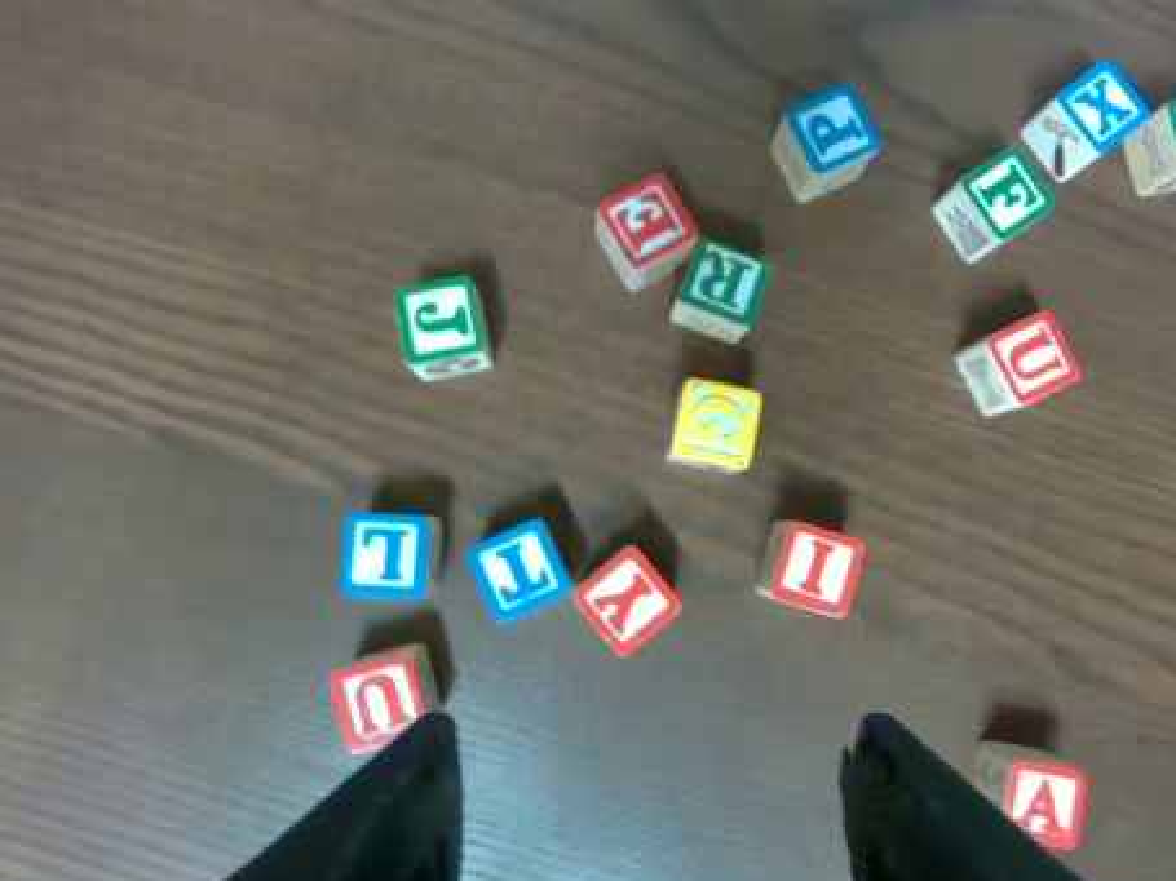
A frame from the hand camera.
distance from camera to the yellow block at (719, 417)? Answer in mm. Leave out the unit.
319
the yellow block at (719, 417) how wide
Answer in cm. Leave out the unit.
2.9
